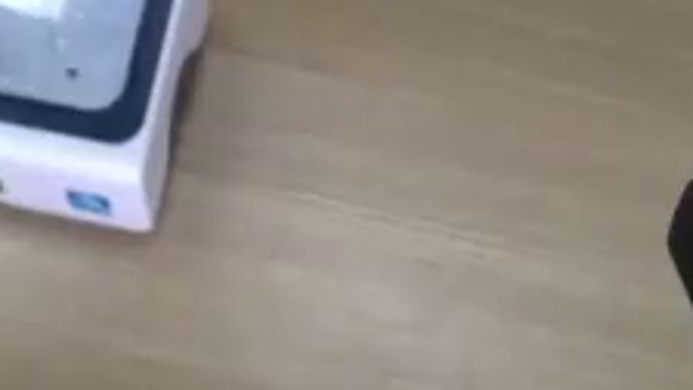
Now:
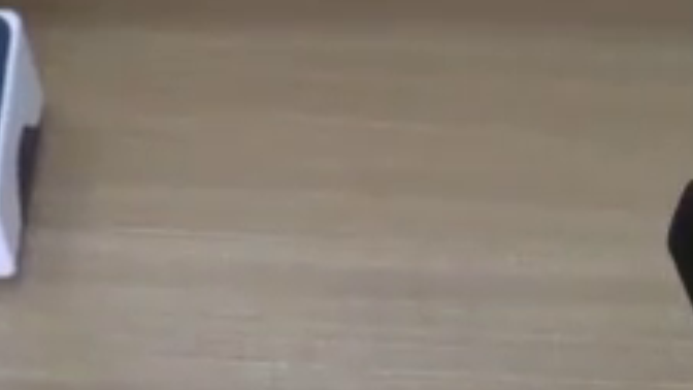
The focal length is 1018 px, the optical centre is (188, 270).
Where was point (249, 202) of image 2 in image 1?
[431, 178]
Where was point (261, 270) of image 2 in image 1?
[431, 268]
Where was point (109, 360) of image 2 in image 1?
[243, 351]
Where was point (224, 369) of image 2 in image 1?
[369, 383]
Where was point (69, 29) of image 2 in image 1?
out of view
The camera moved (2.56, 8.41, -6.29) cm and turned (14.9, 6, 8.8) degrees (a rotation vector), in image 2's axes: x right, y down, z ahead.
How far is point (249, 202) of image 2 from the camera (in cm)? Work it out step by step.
In image 1: (431, 178)
Lens distortion: small
Without the rotation = (431, 178) rotated by (-14.9, -6, -8.8) degrees = (325, 415)
Disparity in y = 415 - 202 = 213 px
Pixels from centre = 415 - 270 = 145 px
Depth = (focal length * move down - pixels from centre * move ahead) / disparity = (1018 * 8.41 - 145 * (-6.29)) / 213 = (8561.38 - (-912.05)) / 213 = 9473.43 / 213 = 44.5 cm
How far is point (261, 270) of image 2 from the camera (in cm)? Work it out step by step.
In image 1: (431, 268)
Lens distortion: small
Without the rotation = (431, 268) rotated by (-14.9, -6, -8.8) degrees = (343, 505)
Disparity in y = 505 - 270 = 235 px
Pixels from centre = 505 - 270 = 235 px
Depth = (focal length * move down - pixels from centre * move ahead) / disparity = (1018 * 8.41 - 235 * (-6.29)) / 235 = (8561.38 - (-1478.15)) / 235 = 10039.53 / 235 = 42.7 cm
